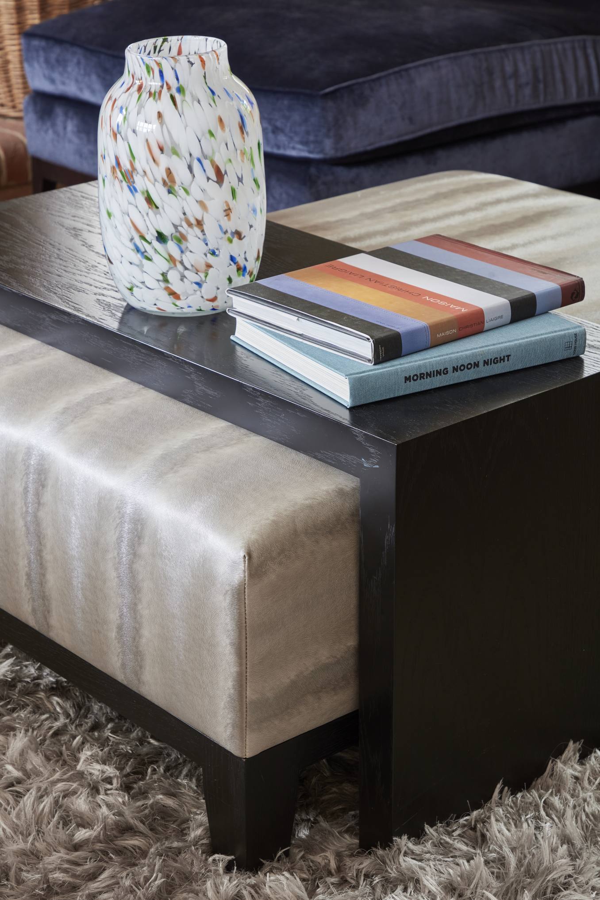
the blue linen book seen at 423,363 maximum length ... 0.3m
the hardcover book with striped spine seen at 403,297 maximum length ... 0.3m
the speckled glass vase seen at 179,177 maximum length ... 0.3m
the coffee table leg seen at 378,651–the book spine seen at 463,366 distance ... 0.3m
